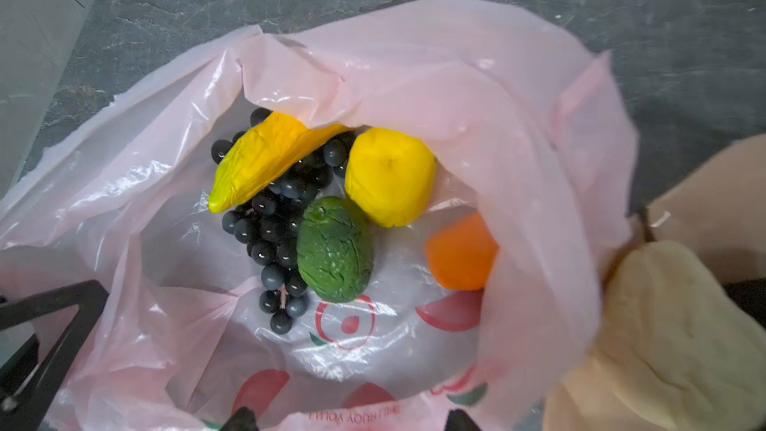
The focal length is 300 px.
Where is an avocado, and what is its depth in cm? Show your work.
Pixel: (335, 256)
Endpoints: (335, 196), (335, 303)
Apparent size = 303 - 196 = 107 px
True size ≈ 7.0 cm
Depth = focal length × true size / apparent size = 300 × 7.0 / 107 = 19.6 cm
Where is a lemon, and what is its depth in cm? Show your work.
Pixel: (389, 177)
Endpoints: (346, 169), (433, 188)
Apparent size = √((433 - 346)² + (188 - 169)²) = 89 px
True size ≈ 5.8 cm
Depth = focal length × true size / apparent size = 300 × 5.8 / 89 = 19.6 cm
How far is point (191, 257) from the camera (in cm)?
28.1
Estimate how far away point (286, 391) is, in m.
0.25
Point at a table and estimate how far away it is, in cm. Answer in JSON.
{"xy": [683, 38], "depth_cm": 21.9}
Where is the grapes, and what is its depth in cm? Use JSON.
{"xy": [272, 228], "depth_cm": 23.0}
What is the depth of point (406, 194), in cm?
18.9
